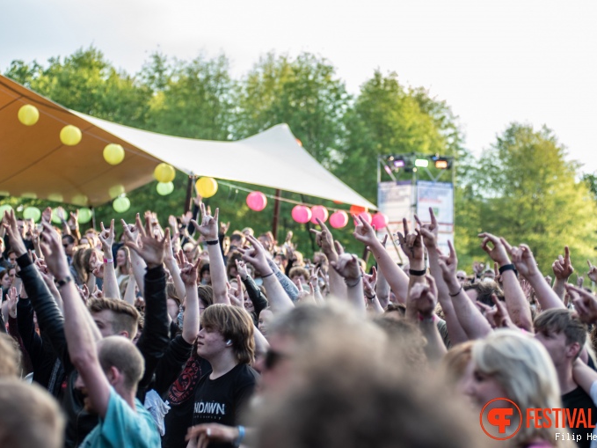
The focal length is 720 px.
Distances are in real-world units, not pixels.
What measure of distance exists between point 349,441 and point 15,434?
81 cm

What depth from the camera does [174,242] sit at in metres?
8.77

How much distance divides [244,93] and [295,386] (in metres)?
37.1

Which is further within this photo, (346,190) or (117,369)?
(346,190)

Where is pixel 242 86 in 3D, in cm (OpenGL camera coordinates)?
(-287, 700, -3691)

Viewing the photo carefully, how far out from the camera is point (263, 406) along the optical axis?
3.95 ft

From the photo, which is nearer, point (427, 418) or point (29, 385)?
point (427, 418)

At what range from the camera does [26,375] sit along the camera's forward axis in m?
5.76

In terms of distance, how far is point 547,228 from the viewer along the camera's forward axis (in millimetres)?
38045

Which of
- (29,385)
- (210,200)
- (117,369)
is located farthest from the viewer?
(210,200)

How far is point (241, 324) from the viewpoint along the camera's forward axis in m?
4.15

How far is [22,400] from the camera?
1576mm

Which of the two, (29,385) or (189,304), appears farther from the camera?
(189,304)

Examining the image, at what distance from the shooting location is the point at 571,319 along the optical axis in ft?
11.3

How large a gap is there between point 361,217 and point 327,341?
3559mm

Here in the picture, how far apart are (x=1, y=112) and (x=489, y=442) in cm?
1243

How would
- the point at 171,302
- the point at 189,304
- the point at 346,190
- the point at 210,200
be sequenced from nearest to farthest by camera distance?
the point at 189,304 < the point at 171,302 < the point at 346,190 < the point at 210,200

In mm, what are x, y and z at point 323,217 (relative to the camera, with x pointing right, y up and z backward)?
(624, 156, -18291)

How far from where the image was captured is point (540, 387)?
223 cm

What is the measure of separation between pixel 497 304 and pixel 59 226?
25987 millimetres

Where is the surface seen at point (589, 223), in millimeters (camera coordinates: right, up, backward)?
(16057, 49, -39670)

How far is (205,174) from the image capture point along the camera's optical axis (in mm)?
12972

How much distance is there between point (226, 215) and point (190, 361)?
2540 cm
